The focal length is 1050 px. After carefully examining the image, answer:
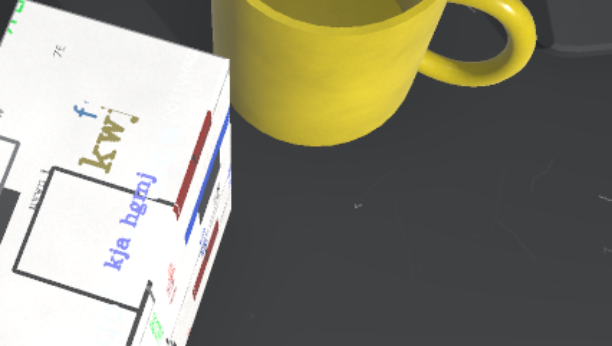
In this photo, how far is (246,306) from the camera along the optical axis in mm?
432

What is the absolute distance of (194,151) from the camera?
0.932ft

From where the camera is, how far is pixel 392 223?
0.45 m

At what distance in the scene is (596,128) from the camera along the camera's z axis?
0.47 meters

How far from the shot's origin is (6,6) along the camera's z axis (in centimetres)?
46.5

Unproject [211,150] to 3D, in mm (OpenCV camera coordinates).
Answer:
(-28, -7, 316)

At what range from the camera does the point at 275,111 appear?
425 millimetres

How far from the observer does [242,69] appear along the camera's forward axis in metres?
0.41

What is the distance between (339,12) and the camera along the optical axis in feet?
1.54

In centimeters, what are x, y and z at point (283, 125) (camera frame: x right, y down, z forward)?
(-0.9, -2.0, 43.6)

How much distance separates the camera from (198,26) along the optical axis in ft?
1.53
